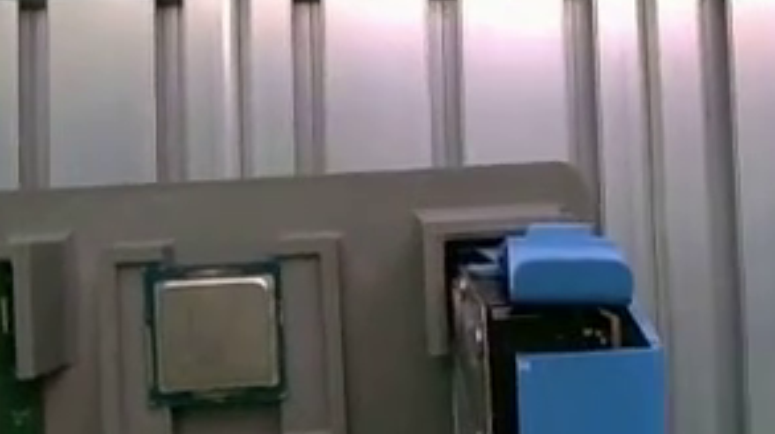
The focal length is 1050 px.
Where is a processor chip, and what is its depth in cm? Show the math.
Pixel: (212, 313)
Opposite edges: (211, 269), (216, 403)
Size in pixels = √((216 − 211)² + (403 − 269)²) = 134 px
Physical size ≈ 3.6 cm
Depth = focal length × physical size / size in pixels = 1050 × 3.6 / 134 = 28.2 cm
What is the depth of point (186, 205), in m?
0.292
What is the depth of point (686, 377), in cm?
30.2
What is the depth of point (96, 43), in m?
0.301
